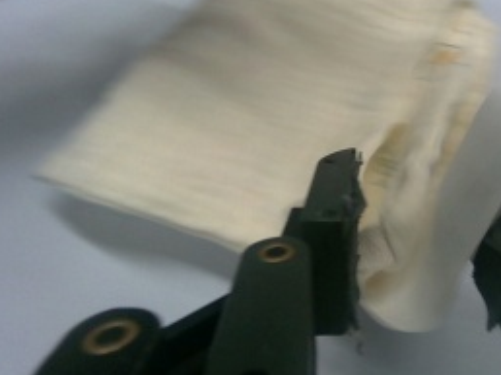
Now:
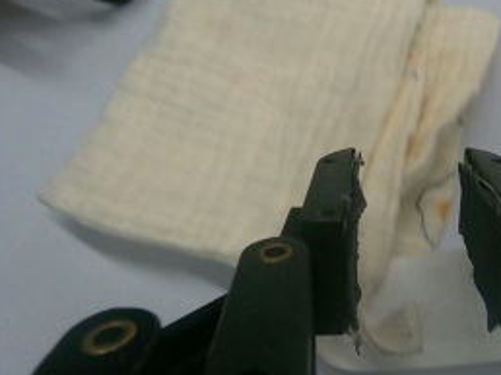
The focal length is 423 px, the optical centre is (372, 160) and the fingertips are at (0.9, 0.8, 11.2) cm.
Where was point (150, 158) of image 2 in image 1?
[157, 140]
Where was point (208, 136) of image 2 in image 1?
[218, 125]
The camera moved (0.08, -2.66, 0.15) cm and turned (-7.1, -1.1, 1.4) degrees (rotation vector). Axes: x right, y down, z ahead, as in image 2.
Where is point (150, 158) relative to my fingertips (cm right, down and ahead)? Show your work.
Match in image 1: (157, 140)
Lens distortion: small
With the camera's turn undone = (157, 140) rotated by (7.1, 1.1, -1.4) degrees = (163, 93)
Parallax in y = 93 − 158 = -65 px
Pixels from centre = 93 − 160 = -67 px
Depth = (focal length × move down − pixels from centre × move ahead) / parallax = (423 × (-2.66) − (-67) × 0.15) / (-65) = (-1125.18 − (-10.05)) / (-65) = -1115.13 / (-65) = 17.2 cm
Right of the camera = (x − centre x) × depth / focal length = (150 − 372) × 17.2 / 423 = -9.0 cm
Down from the camera = (y − centre y) × depth / focal length = (158 − 160) × 17.2 / 423 = -0.1 cm
Offset = (right, down, depth) − fingertips = (-9.0, -0.1, 17.2) − (0.9, 0.8, 11.2) = (-9.9, -0.9, 6.0) cm
Between the fingers? no
